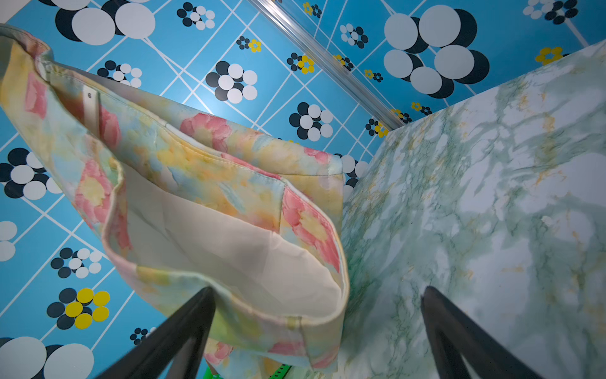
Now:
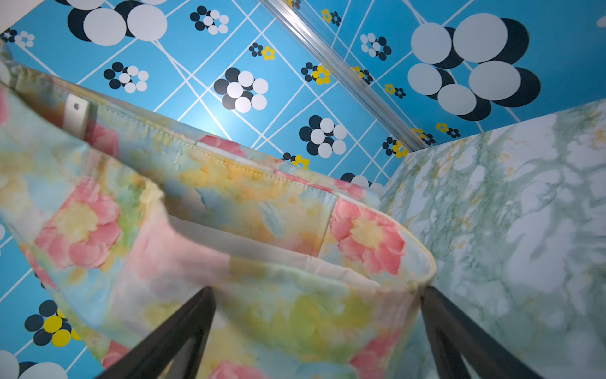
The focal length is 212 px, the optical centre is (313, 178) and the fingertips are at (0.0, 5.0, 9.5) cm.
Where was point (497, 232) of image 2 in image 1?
[454, 181]
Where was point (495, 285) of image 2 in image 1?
[450, 217]
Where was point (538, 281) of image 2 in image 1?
[478, 207]
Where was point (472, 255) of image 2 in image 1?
[436, 200]
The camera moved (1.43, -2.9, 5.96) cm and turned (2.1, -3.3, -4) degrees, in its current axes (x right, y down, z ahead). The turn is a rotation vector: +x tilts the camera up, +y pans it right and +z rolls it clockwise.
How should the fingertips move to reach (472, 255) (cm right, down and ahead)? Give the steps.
Match in image 1: (436, 200)
Lens distortion: small, but non-square pixels can throw off triangulation
Depth: about 25.8 cm
Right of the camera: about 19.3 cm
Down from the camera: about 8.8 cm
From the fingertips = (right, down, depth) - fingertips = (19.3, 8.8, 25.8) - (0.0, 5.0, 9.5) = (19.3, 3.8, 16.3) cm
Is that point where the fingertips would close? no
